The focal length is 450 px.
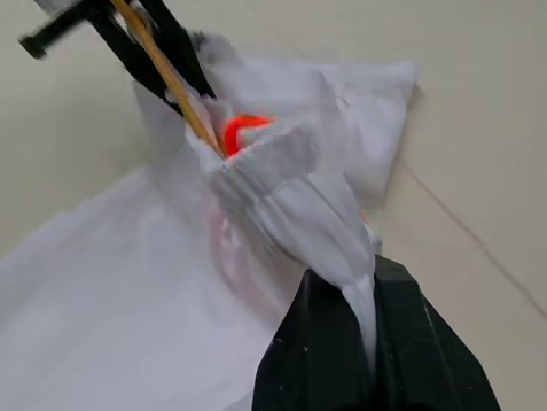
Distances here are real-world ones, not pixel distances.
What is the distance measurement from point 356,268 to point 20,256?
0.266 meters

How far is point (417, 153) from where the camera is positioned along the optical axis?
1.176 feet

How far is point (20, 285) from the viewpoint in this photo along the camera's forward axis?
0.869 ft

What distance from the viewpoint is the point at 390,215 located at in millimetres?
316

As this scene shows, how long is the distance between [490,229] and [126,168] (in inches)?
10.25

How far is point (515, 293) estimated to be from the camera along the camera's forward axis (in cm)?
28.5

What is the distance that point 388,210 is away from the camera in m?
0.318

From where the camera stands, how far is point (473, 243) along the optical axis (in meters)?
0.307

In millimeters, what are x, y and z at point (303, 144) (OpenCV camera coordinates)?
(5, -11, 80)

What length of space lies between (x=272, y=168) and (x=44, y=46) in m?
0.217

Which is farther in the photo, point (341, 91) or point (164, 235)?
point (341, 91)

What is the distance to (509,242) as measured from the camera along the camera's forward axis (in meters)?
0.310

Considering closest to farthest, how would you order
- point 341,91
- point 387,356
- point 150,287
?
point 387,356 → point 150,287 → point 341,91

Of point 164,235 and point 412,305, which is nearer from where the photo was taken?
point 412,305

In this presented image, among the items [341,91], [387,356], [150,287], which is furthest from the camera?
[341,91]

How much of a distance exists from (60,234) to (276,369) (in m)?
0.258

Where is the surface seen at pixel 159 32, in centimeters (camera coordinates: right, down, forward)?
(-6.3, -9.7, 26.2)

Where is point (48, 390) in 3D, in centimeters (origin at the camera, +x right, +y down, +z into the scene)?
(-10.8, 8.9, 22.0)

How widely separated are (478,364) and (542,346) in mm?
254

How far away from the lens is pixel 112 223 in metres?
0.284

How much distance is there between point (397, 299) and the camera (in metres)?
0.067

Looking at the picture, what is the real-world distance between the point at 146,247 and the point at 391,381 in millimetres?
232

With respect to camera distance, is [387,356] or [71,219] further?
[71,219]
